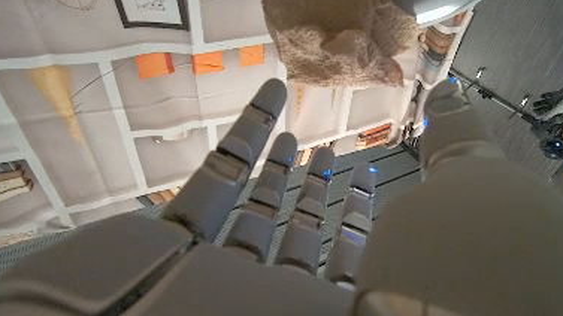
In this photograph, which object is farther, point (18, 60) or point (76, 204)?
point (76, 204)

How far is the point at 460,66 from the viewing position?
192.1cm

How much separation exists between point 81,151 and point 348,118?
25.45 inches

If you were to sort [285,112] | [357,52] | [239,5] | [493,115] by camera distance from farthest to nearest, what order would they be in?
[493,115]
[285,112]
[239,5]
[357,52]

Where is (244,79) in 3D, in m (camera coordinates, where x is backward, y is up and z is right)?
(-0.760, 0.155, -0.075)

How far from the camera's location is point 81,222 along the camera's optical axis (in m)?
0.794

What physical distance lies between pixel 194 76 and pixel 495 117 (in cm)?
174.6

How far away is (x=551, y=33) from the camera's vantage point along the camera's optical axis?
4.960ft

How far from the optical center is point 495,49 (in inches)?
68.59

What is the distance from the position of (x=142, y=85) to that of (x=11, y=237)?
0.395 metres

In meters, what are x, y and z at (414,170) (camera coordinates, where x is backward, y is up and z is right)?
(-2.192, -0.082, 0.923)

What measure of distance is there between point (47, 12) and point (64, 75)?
9.0 cm

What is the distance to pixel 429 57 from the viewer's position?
0.970 metres

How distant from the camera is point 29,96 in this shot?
605mm

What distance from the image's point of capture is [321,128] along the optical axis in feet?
3.096

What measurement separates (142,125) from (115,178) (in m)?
0.133

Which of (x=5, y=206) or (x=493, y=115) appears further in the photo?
(x=493, y=115)

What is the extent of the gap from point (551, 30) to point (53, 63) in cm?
195.0

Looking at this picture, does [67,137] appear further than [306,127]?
No

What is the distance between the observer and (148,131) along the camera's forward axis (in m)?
0.729

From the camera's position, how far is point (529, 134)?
1.637 metres

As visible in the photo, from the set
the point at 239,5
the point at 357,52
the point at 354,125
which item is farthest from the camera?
the point at 354,125

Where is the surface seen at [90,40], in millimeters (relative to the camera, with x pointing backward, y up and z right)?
(-594, 168, -297)
